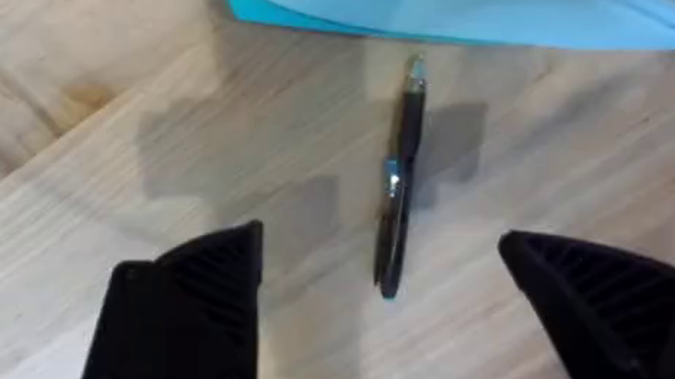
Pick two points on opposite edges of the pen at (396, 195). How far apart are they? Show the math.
True size ≈ 13.8 cm
Edges: (382, 294), (417, 57)
Size in pixels = sqrt((417 - 382)^2 + (294 - 57)^2) = 240 px
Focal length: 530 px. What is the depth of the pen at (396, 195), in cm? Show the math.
Distance = focal length * true size / size in pixels = 530 * 13.8 / 240 = 30.5 cm
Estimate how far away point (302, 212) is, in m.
0.303
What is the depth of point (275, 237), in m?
0.307
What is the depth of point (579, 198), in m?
0.324
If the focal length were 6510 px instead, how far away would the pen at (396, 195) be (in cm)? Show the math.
Distance = focal length * true size / size in pixels = 6510 * 13.8 / 240 = 374.3 cm
